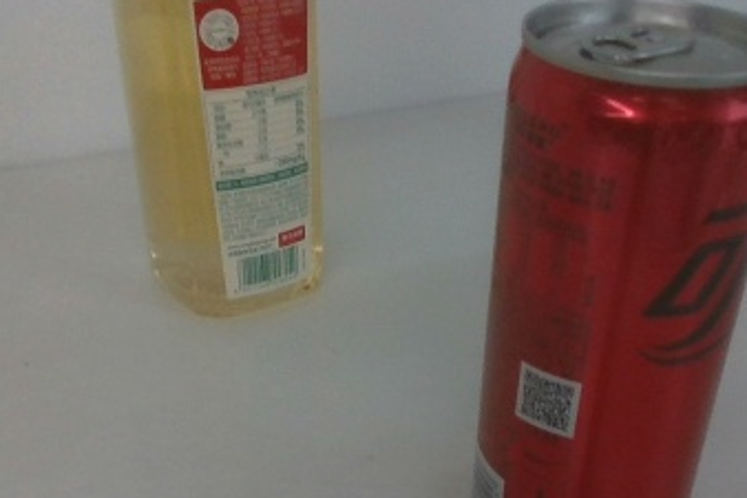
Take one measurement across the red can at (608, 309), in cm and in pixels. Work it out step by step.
Physical span ≈ 5.2 cm
Endpoints: (492, 295), (733, 325)
Apparent span = √((733 − 492)² + (325 − 295)²) = 243 px
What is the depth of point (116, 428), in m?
0.331
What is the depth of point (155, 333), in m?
0.382
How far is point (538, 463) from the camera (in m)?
0.237
